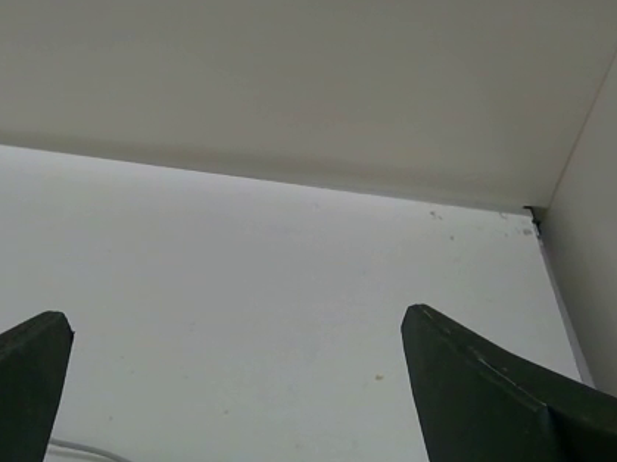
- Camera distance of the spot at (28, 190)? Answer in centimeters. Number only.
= 62.8
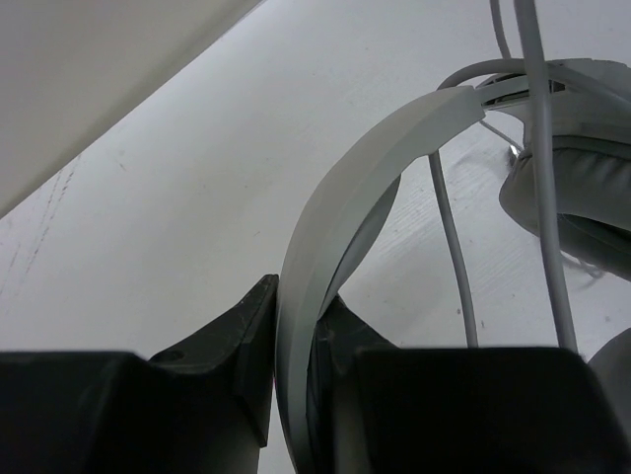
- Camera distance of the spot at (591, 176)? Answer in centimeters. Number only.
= 12.3
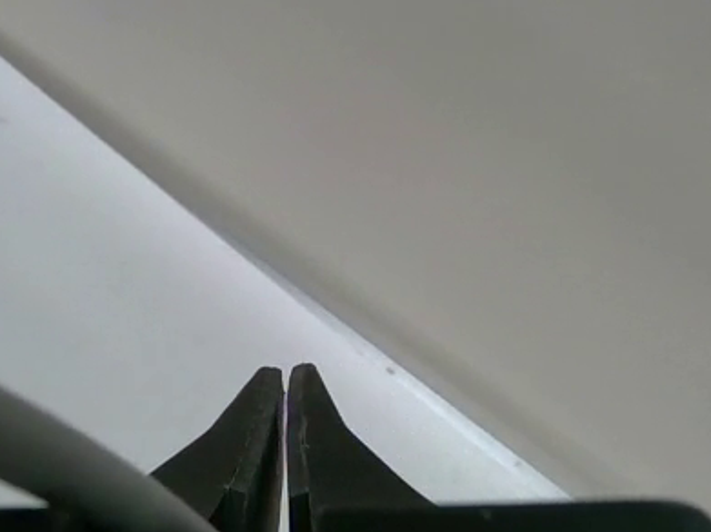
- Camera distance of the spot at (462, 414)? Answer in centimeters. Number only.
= 58.8
